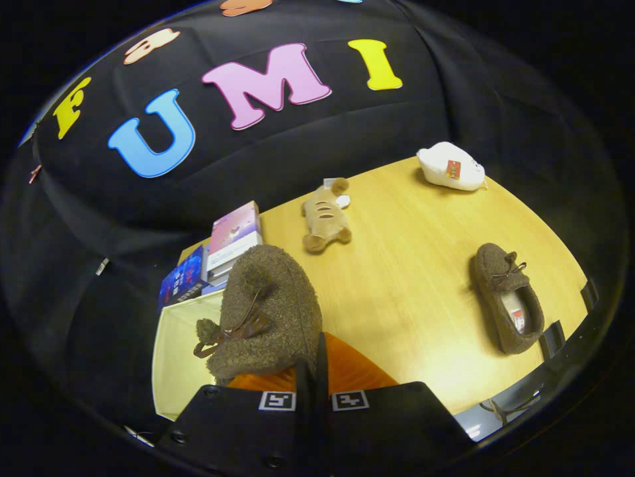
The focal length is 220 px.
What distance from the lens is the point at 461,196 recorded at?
0.496 m

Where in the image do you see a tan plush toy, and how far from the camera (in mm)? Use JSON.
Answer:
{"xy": [327, 215], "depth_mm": 517}

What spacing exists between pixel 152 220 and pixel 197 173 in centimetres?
32.2

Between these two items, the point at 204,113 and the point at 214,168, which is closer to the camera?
the point at 204,113

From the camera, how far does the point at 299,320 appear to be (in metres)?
0.122

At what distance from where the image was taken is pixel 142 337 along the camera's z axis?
634 millimetres

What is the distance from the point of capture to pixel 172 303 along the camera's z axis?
0.529 m

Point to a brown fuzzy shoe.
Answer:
(268, 311)

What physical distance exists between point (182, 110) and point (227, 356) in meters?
0.765

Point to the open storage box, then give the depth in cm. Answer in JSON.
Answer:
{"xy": [176, 351], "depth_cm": 28.2}

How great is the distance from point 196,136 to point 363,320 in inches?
29.75

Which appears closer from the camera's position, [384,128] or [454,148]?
[454,148]

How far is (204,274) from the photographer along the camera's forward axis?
1.760 ft

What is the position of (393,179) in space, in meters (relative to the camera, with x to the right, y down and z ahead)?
(0.250, -0.226, 0.665)

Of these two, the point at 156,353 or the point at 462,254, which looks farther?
the point at 462,254

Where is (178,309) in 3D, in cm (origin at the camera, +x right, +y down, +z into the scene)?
(-25.2, 14.4, 31.6)

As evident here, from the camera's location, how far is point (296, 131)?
64.3 centimetres

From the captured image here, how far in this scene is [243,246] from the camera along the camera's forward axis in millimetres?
482

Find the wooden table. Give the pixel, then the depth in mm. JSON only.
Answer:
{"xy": [407, 265], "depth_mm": 415}

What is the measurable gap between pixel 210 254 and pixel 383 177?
605 mm

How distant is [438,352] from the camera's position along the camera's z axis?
0.259 metres
